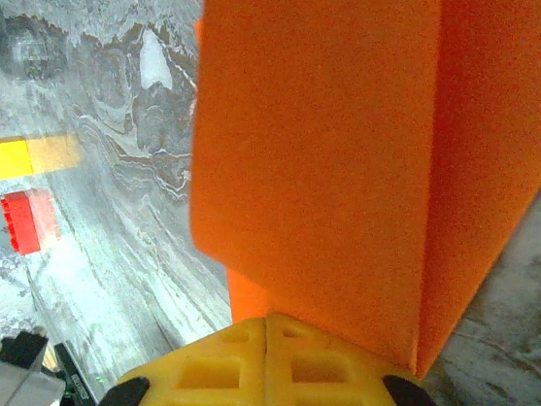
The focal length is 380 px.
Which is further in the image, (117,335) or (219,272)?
(117,335)

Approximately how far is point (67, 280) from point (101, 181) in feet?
0.623

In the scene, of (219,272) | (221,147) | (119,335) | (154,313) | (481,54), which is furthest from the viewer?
(119,335)

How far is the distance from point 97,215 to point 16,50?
16.7 cm

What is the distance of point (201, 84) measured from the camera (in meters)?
0.094

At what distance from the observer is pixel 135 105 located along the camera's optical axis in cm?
13.1

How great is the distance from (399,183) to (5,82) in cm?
40.8

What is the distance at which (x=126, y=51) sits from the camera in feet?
0.414

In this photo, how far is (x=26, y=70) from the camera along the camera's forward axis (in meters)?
0.257

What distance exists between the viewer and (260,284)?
0.306ft

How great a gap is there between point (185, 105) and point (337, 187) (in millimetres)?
58

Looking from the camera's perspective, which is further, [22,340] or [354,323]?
[22,340]

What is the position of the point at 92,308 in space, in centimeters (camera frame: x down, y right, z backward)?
(7.6, -12.8, -27.1)

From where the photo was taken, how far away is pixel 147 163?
0.135 metres

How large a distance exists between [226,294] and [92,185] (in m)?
0.121

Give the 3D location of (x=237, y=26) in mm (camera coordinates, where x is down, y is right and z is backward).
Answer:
(-37, -7, -78)

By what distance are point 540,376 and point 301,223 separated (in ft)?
0.143

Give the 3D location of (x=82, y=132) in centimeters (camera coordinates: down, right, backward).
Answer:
(-3.6, -9.6, -18.9)

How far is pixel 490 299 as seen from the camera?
0.054m

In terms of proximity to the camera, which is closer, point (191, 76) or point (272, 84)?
point (272, 84)

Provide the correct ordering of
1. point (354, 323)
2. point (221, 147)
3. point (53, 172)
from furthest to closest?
point (53, 172), point (221, 147), point (354, 323)

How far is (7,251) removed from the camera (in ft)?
1.921

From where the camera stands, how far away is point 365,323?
70 millimetres
